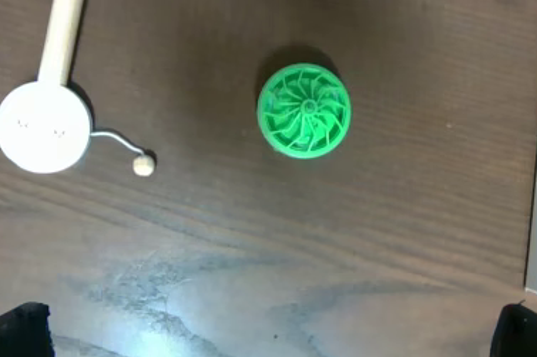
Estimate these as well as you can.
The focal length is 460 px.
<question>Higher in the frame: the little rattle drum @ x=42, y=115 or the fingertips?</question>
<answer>the little rattle drum @ x=42, y=115</answer>
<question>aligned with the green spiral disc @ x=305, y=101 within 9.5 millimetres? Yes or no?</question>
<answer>no</answer>
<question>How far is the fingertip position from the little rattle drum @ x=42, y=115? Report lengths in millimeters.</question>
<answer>210</answer>
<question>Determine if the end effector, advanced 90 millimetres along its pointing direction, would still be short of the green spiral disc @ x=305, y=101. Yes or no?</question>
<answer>yes</answer>
